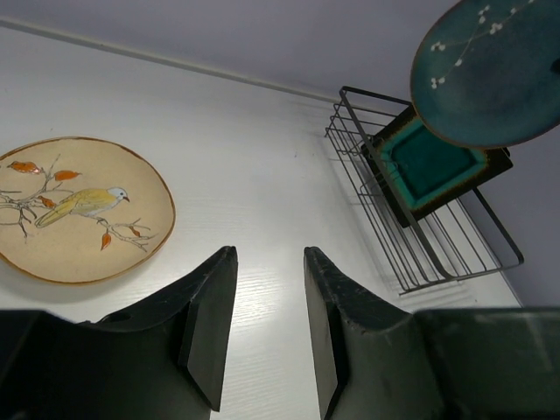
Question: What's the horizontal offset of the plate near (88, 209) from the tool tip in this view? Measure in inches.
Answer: For the plate near (88, 209): 8.5 inches to the left.

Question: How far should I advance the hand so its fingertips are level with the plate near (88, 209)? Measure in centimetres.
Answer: 17.1 centimetres ahead.

